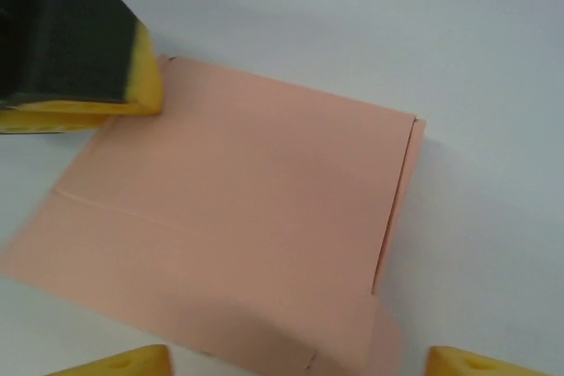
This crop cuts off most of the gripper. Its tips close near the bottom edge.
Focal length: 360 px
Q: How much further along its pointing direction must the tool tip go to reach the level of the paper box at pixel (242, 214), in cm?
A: The paper box at pixel (242, 214) is 6.8 cm ahead.
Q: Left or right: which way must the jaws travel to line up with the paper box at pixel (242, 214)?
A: Easy: left.
